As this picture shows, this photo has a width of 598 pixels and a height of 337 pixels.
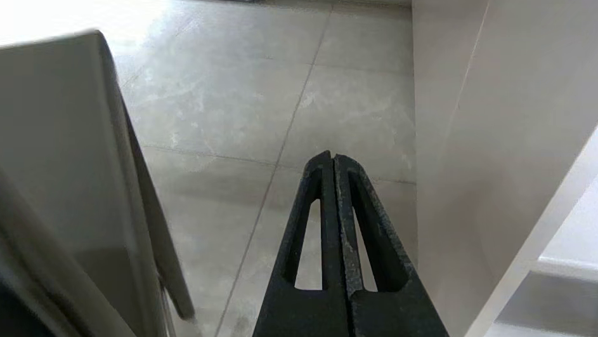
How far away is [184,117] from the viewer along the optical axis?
1.167 meters

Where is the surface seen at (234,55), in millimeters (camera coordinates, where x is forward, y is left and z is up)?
(1447, 225, 393)

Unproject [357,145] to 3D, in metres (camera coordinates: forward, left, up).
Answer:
(1.088, -0.157, 0.058)

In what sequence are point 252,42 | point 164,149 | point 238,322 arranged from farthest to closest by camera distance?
1. point 252,42
2. point 164,149
3. point 238,322

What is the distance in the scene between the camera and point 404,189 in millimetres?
972

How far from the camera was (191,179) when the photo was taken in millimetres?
984

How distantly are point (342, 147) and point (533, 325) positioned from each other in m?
0.612

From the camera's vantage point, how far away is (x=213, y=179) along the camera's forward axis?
3.223ft

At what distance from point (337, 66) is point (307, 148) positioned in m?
0.451

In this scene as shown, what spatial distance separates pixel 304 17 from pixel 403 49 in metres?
0.465

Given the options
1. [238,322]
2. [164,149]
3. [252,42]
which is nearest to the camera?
[238,322]

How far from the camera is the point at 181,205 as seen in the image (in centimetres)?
91.7

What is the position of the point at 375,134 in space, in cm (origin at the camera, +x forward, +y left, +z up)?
(112.5, -21.1, 8.9)

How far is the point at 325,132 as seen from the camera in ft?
3.704

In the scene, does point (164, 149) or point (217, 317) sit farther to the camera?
point (164, 149)

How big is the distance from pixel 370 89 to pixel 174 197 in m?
0.703

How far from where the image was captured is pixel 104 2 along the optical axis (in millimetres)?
1731

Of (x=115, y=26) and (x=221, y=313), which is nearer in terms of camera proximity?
(x=221, y=313)

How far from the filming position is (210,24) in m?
1.637

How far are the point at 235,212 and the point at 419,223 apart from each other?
1.318ft

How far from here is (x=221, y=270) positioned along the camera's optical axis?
0.797m

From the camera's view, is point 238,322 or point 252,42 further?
point 252,42

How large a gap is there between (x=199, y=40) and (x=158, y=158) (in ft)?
2.190
